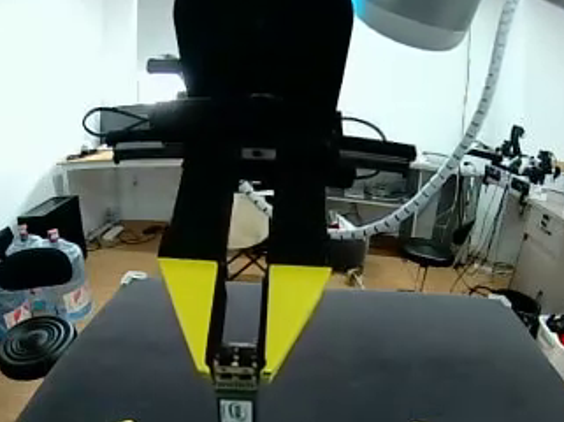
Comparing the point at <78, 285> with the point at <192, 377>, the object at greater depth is the point at <78, 285>.
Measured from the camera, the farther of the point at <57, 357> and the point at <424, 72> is the point at <424, 72>.
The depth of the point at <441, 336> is 47.2 centimeters.
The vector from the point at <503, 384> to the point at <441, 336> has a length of 12.0 centimeters.
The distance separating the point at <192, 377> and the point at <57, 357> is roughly 83.4 centimeters.
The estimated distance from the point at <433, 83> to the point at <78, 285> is 285.3 centimeters.
